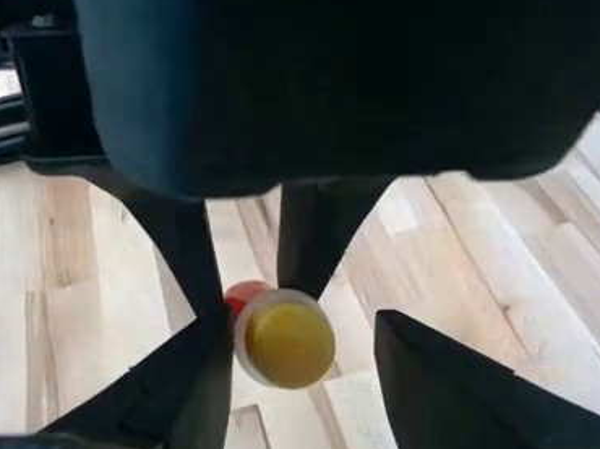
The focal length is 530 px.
Is the width of the yellow cap at column 291, row 339 above 0.03 m? Yes or no? Answer: no
Depth to the yellow cap at column 291, row 339, please. Answer: 0.10 m
